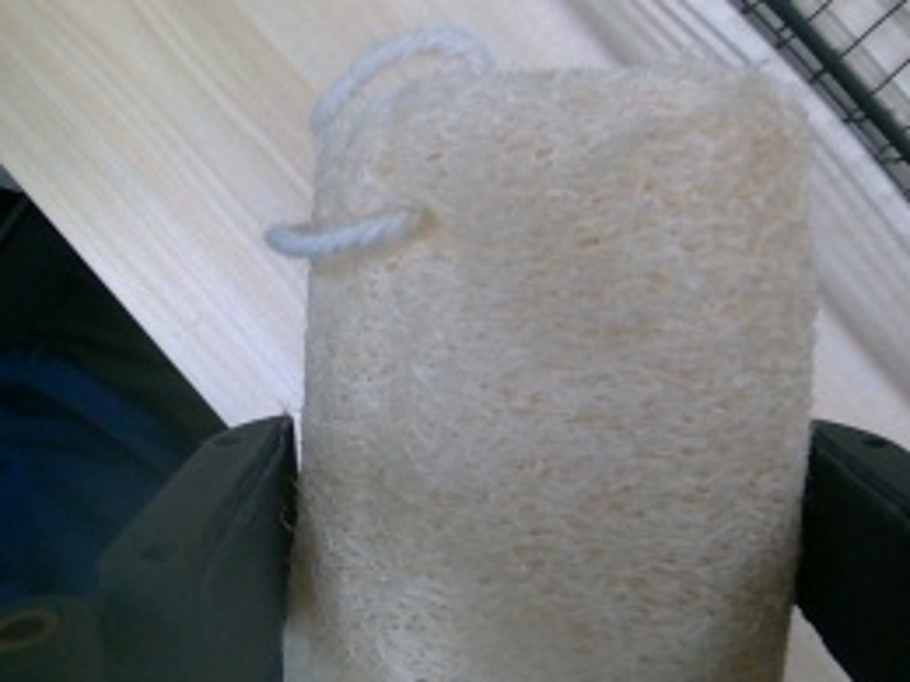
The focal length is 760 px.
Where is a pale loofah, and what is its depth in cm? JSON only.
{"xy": [561, 341], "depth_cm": 6.9}
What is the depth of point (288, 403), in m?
0.274
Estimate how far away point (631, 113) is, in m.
0.066
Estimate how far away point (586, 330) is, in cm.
6.9
